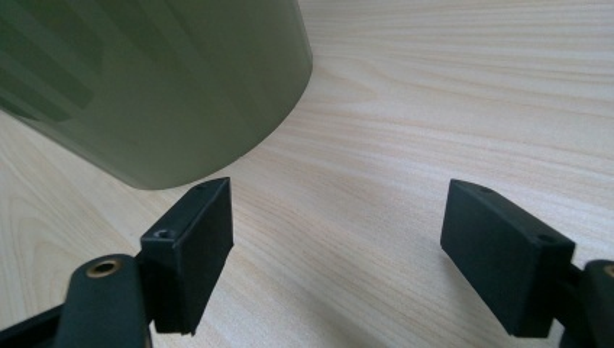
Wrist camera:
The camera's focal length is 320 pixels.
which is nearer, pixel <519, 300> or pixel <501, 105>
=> pixel <519, 300>
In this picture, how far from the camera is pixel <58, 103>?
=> 0.123 m
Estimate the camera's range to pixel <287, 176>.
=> 0.155 m
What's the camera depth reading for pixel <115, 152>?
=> 0.152 m
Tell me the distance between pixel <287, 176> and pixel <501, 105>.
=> 0.101 m
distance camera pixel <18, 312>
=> 0.164 m
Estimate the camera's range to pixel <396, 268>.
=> 0.111 m
